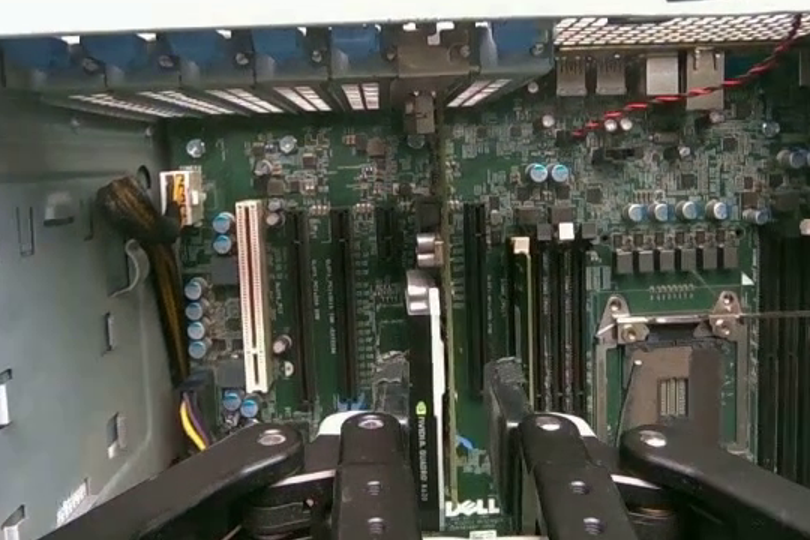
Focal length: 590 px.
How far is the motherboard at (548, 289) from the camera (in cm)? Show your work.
Physical size: about 28.5 cm
Edge pixels: (189, 352), (783, 249)
Apparent size = sqrt((783 - 189)^2 + (352 - 249)^2) = 603 px
Distance = focal length * physical size / apparent size = 590 * 28.5 / 603 = 27.9 cm
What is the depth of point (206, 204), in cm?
26.9
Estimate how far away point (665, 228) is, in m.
0.28
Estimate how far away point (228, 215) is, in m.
0.27
